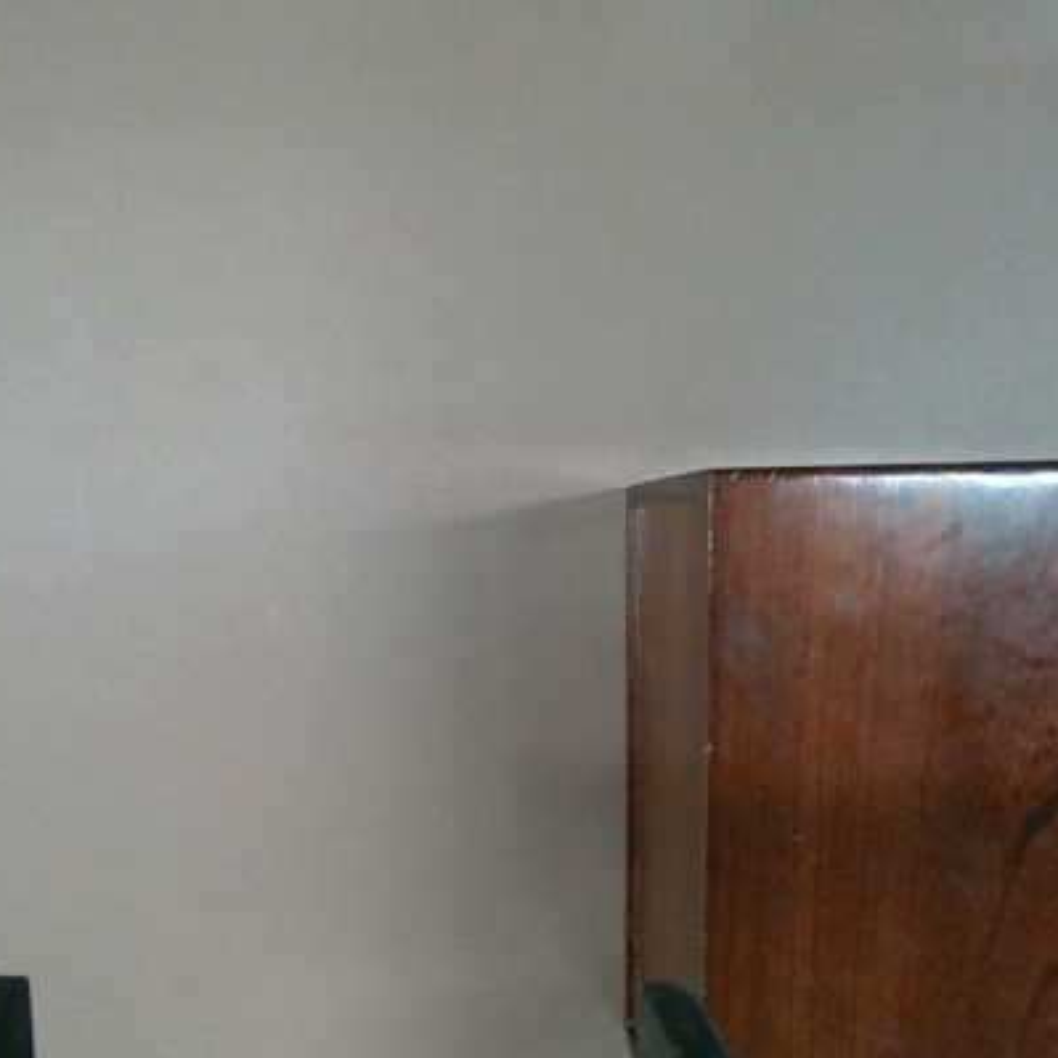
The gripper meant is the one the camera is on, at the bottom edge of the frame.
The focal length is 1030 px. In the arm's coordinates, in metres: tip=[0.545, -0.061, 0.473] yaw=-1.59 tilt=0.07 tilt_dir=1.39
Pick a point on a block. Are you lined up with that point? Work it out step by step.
Block: at (934, 696)
Where the gripper would land: (433, 687)
Offset right in the image ~ 0.211 m
Offset up in the image ~ 0.020 m
Image right, in the arm's axes = (cos(yaw), sin(yaw)) = (cos(-1.59), sin(-1.59)) = (-0.019, -1.000)
Image up, in the arm's axes = (-sin(yaw), cos(yaw)) = (1.000, -0.019)
Move = offset right * image right + offset up * image up = 0.211 * (-0.019, -1.000) + 0.020 * (1.000, -0.019) = (0.016, -0.211) m
Target = tip + move = (0.545, -0.061) + (0.016, -0.211) = (0.561, -0.272) m
Distance to move = sqrt(0.016**2 + (-0.211)**2) = 0.212 m
Lined up (within 0.02 m)? 0.212 >= 0.02, so no
